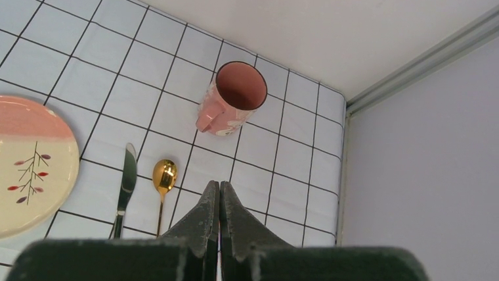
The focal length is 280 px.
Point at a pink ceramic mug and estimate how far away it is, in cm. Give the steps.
Position in the image: (235, 97)
Edge pixels: (213, 134), (252, 66)
Span in pixels = sqrt((252 - 213)^2 + (134 - 66)^2) = 78 px
Actual span: about 13.3 cm
Distance from the camera = focal length * actual span / span in pixels = 280 * 13.3 / 78 = 47.7 cm
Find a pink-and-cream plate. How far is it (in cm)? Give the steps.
Position in the image: (10, 155)
Edge pixels: (10, 96), (10, 235)
Span in pixels = 235 - 96 = 139 px
Actual span: about 20.4 cm
Distance from the camera = focal length * actual span / span in pixels = 280 * 20.4 / 139 = 41.1 cm
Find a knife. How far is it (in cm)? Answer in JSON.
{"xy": [130, 165], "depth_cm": 46.0}
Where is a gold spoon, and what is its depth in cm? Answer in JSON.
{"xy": [165, 170], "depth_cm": 45.1}
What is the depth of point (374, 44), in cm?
54.2
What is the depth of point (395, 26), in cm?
50.0
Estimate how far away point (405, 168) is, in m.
0.512
